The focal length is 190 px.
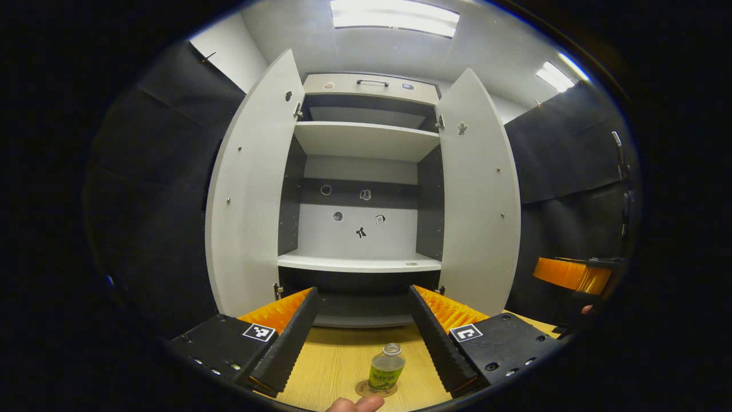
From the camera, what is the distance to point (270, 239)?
1.163 feet

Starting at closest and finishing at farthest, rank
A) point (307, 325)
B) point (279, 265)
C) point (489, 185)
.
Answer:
point (307, 325) < point (489, 185) < point (279, 265)

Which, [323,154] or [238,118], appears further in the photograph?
[323,154]

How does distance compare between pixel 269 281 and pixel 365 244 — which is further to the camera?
pixel 365 244

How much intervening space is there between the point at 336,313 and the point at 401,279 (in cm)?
32.4

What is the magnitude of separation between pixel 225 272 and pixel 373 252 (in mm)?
585

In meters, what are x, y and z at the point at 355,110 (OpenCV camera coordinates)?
(-0.053, -0.412, 0.590)

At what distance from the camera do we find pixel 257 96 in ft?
0.665

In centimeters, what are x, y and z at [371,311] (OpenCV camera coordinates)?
(0.5, 37.7, 52.3)

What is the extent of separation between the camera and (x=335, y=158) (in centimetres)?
70.3

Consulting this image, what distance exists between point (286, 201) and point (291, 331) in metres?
0.492

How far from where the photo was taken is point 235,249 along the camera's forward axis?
0.688 ft

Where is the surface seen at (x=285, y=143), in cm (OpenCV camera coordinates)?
(-21.0, -18.6, 40.2)

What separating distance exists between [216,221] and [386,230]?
0.617 meters

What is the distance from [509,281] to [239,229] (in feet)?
1.469

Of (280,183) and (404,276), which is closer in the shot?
(280,183)

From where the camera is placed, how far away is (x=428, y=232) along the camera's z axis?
0.618 m

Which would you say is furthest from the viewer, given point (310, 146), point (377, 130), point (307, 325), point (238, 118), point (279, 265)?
point (310, 146)

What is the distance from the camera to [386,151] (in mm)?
651

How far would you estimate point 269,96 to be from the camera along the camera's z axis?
24.6 cm

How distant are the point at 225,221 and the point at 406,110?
0.652 meters

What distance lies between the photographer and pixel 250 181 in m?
0.253

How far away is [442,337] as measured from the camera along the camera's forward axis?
67mm
